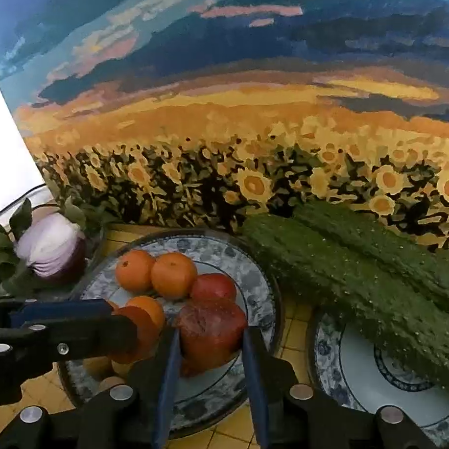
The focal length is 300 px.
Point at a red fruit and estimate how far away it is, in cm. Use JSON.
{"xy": [208, 285], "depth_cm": 19.8}
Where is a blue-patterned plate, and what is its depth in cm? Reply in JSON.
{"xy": [208, 396], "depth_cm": 17.1}
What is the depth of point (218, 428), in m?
0.164
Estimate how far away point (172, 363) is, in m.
0.096
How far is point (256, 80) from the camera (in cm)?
16.6
